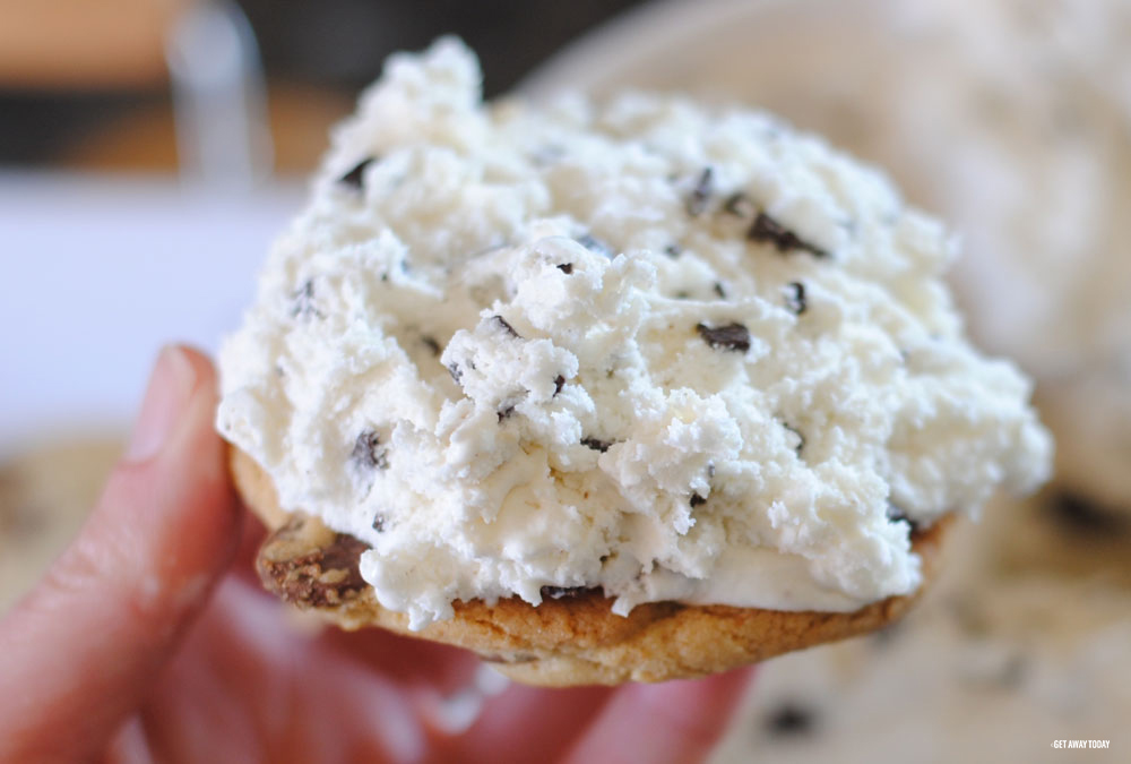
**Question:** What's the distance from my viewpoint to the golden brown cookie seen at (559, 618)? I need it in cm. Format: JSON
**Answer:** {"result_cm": 13.7}

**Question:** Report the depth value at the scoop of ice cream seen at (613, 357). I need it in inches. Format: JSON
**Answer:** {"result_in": 5.3}

